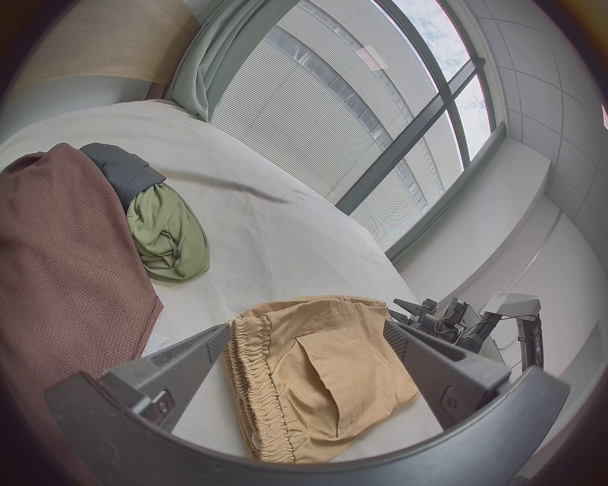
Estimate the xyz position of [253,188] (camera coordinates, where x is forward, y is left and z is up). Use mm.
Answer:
(467, 151, 166)

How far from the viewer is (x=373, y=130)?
1116 mm

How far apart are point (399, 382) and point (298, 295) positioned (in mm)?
259

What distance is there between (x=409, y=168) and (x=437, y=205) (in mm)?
652

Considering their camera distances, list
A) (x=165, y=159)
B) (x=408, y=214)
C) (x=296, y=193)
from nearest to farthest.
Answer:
1. (x=165, y=159)
2. (x=296, y=193)
3. (x=408, y=214)

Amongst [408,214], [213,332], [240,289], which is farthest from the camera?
[408,214]

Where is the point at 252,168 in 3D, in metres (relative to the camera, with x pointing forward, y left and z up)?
(0.610, 0.209, 0.302)

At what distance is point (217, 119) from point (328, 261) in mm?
1048

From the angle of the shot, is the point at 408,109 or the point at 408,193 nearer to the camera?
the point at 408,109

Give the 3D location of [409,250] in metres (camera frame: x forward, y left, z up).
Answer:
(1.804, -1.302, -0.083)

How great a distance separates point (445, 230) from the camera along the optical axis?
1.571 m

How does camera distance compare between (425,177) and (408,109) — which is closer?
(408,109)

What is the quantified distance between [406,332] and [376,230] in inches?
72.39

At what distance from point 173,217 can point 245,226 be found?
15.8cm

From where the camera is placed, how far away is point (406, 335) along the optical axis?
0.070 meters

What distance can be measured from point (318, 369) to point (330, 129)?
4.303 ft

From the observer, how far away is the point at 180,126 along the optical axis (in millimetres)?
447

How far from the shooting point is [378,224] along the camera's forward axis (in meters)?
1.684

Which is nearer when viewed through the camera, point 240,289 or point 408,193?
point 240,289

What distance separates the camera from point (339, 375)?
6.12 inches

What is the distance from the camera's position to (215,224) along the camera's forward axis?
26.4 centimetres

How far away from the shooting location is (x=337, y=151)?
3.816 ft

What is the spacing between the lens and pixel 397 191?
146.6cm
